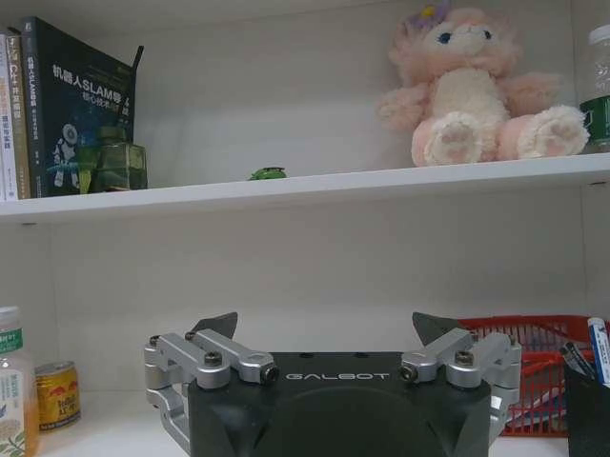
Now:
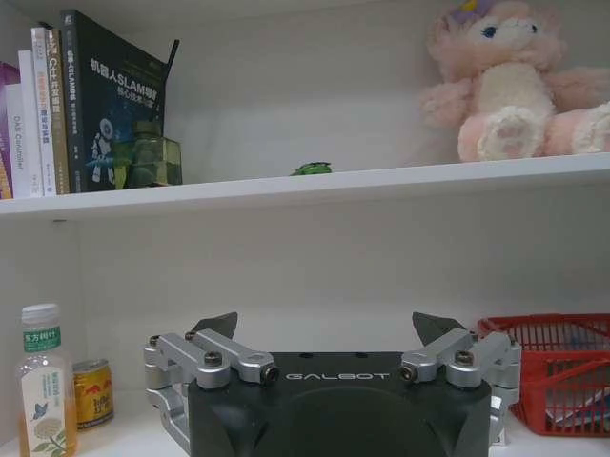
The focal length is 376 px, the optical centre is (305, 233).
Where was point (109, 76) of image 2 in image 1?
[73, 82]
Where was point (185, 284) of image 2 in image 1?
[155, 286]
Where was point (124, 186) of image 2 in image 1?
[89, 190]
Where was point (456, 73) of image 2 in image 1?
[414, 78]
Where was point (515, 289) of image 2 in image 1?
[478, 291]
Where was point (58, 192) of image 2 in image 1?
[20, 197]
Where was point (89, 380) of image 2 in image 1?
[54, 381]
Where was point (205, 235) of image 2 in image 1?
[174, 238]
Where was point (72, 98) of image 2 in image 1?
[33, 104]
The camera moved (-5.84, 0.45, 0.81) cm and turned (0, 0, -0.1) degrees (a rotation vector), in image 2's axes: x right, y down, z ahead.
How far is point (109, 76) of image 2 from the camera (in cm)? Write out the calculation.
In image 1: (73, 82)
Lens distortion: small
Without the rotation = (73, 82) rotated by (0, 0, 0.1) degrees = (73, 82)
Shift in x = 73 - 109 = -36 px
Pixels from centre = 73 - 305 = -232 px
Depth = (focal length * move right - pixels from centre * move ahead) / shift = (376 * (-5.84) - (-232) * 0.81) / (-36) = (-2195.84 - (-187.92)) / (-36) = -2007.92 / (-36) = 55.8 cm
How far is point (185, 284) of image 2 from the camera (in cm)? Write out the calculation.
In image 1: (155, 286)
Lens distortion: small
Without the rotation = (155, 286) rotated by (0, 0, 0.1) degrees = (155, 286)
Shift in x = 155 - 185 = -30 px
Pixels from centre = 155 - 305 = -150 px
Depth = (focal length * move right - pixels from centre * move ahead) / shift = (376 * (-5.84) - (-150) * 0.81) / (-30) = (-2195.84 - (-121.5)) / (-30) = -2074.34 / (-30) = 69.1 cm
